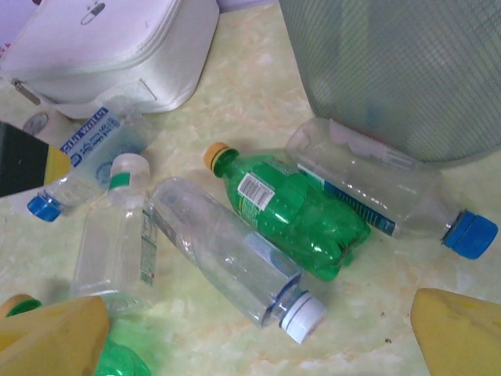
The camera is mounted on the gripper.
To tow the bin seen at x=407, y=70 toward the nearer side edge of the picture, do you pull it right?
yes

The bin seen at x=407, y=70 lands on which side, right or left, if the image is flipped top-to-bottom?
right

